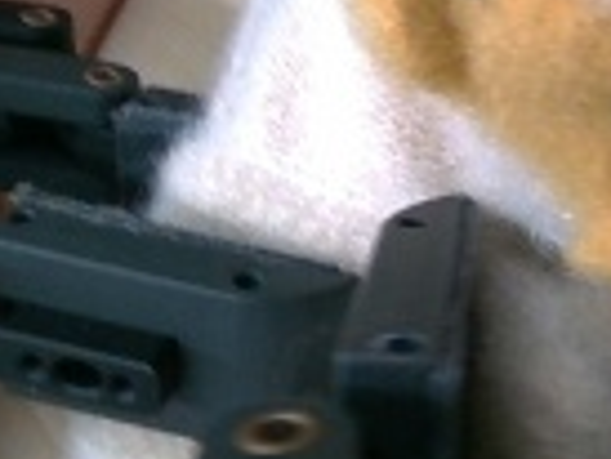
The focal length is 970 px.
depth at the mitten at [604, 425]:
3 inches
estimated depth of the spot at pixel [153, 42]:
9 inches
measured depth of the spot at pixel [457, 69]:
3 inches
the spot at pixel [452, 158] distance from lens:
4 inches
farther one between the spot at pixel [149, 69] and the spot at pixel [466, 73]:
the spot at pixel [149, 69]
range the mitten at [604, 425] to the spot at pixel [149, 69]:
6 inches
